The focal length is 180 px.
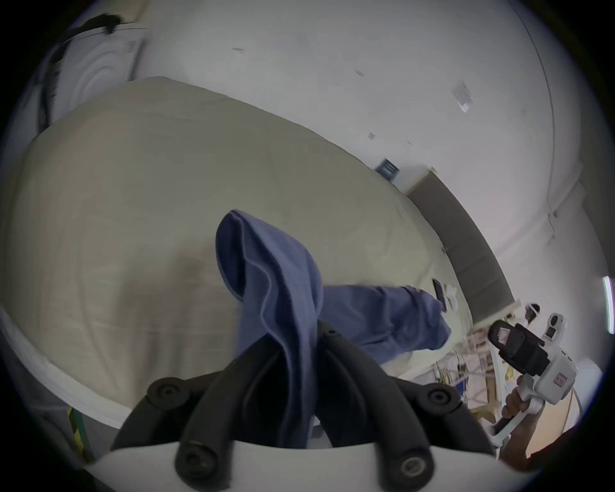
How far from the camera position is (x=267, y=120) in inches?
25.43

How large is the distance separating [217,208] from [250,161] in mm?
188

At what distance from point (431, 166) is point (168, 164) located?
171.1cm

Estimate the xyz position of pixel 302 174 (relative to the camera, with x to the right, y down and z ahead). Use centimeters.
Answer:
(-1.7, -20.7, 49.3)

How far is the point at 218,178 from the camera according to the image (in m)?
0.308

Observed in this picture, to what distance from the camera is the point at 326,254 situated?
35.9cm

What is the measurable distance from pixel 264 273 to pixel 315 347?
1.90 inches

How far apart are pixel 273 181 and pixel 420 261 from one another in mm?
641

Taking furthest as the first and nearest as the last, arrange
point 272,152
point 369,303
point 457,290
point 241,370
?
point 457,290
point 272,152
point 369,303
point 241,370

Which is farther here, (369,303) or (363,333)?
(369,303)

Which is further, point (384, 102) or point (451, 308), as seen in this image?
point (384, 102)

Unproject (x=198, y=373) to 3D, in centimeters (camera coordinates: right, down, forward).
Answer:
(-11.6, 13.5, 13.8)

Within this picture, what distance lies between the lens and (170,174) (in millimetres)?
248

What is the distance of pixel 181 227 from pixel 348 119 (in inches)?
44.17

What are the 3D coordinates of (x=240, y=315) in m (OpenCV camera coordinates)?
(-0.083, 0.085, 0.205)

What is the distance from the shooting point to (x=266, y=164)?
42.1 cm

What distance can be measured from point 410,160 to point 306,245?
1.342 m

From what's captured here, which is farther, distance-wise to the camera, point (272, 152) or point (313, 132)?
point (313, 132)

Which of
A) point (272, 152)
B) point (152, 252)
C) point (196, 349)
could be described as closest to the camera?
point (196, 349)

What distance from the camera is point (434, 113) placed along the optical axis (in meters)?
0.841

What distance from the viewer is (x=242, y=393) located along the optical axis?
0.046m

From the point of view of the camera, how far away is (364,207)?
2.001 ft

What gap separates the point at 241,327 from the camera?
0.192 metres
